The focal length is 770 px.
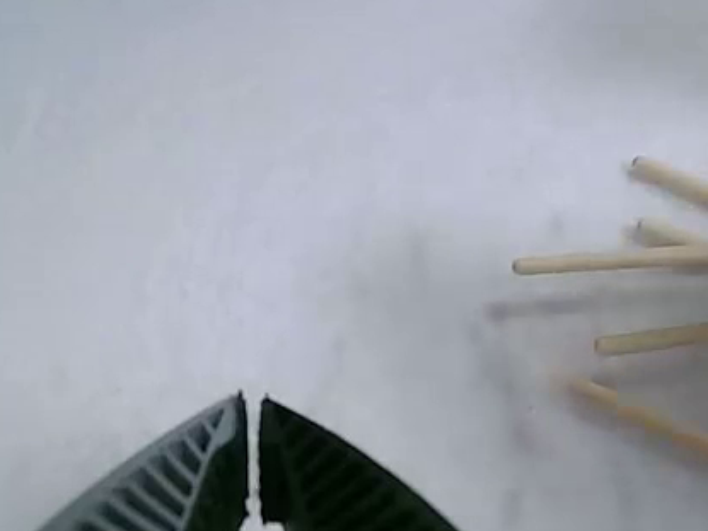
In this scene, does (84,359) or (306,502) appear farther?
(84,359)

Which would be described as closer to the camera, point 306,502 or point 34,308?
point 306,502

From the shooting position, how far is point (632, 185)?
24.6cm

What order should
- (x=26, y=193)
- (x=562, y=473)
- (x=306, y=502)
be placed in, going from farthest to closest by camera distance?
(x=26, y=193) > (x=562, y=473) > (x=306, y=502)

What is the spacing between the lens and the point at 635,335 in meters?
0.216

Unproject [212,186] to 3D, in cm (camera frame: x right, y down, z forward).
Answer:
(-5.2, -2.9, 28.1)

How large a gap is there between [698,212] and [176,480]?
0.596 ft

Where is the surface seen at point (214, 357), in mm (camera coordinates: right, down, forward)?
(-43, 29, 238)

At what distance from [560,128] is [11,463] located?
0.674 feet

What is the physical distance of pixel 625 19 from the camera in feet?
0.944

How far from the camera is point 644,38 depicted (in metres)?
0.280

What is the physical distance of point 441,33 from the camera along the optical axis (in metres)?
0.305

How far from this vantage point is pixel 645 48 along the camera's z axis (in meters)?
0.277

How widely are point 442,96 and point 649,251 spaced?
9.4 centimetres

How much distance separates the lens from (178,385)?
0.235 meters

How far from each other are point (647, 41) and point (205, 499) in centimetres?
23.6

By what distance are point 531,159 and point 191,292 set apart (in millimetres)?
120

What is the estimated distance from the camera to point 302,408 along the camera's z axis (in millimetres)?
223

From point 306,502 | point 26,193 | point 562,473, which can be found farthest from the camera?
point 26,193

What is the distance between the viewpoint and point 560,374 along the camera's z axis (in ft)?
0.710

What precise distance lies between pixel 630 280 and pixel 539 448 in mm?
57

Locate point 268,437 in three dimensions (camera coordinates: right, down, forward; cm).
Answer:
(-1.4, 2.8, 12.6)

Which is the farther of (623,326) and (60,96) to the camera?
(60,96)
